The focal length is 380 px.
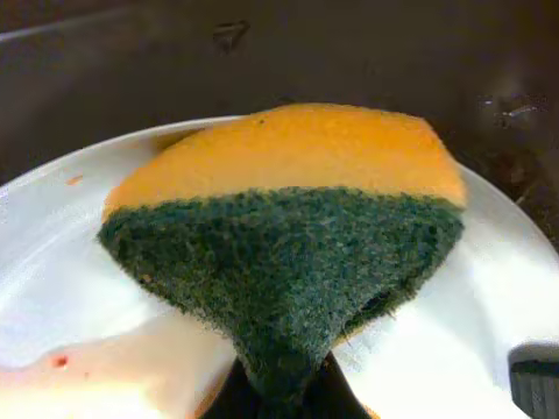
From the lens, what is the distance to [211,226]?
0.063 m

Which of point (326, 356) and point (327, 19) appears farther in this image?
point (327, 19)

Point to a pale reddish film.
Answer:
(44,367)

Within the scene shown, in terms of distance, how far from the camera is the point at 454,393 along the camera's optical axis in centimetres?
11.9

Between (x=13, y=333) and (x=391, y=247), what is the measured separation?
90 millimetres

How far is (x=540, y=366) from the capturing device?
0.110 m

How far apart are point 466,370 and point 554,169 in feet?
0.227

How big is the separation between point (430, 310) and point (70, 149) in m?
0.106

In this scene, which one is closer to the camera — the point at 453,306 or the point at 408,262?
the point at 408,262

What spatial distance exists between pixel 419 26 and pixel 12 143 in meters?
0.105

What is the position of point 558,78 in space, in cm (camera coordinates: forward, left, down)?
(10.9, -8.3, -3.9)

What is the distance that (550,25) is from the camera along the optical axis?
0.105 meters

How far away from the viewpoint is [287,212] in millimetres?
62

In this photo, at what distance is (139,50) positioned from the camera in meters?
0.089

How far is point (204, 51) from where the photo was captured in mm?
92

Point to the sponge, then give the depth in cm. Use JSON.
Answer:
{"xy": [288, 221], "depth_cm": 6.1}

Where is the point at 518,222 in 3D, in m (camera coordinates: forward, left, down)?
(0.108, -0.070, 0.004)

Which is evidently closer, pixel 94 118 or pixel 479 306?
pixel 94 118

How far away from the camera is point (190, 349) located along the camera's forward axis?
0.101 metres
